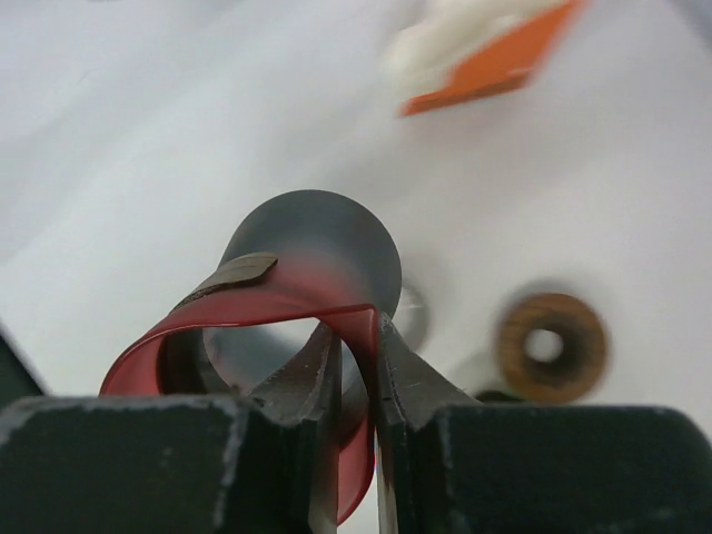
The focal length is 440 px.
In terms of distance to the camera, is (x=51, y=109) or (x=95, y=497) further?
(x=51, y=109)

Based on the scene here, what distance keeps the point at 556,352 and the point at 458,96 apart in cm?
25.0

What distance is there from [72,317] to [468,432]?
465 millimetres

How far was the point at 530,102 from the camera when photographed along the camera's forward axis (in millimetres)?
406

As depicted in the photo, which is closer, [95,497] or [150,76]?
[95,497]

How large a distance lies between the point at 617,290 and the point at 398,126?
0.256 m

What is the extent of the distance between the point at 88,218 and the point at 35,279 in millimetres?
77

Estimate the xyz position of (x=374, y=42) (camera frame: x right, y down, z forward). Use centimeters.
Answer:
(1.3, -21.4, 40.7)

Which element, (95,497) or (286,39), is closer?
(95,497)

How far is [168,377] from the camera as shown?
12.0 centimetres

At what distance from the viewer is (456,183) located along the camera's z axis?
1.329 ft

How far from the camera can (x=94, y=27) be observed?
1.341 feet

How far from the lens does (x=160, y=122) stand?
40.7 cm

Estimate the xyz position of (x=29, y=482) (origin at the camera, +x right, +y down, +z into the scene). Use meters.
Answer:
(-0.024, 0.015, 0.031)

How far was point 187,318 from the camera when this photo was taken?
102mm

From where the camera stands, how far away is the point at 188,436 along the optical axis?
0.033 meters

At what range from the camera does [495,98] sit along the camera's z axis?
15.98 inches
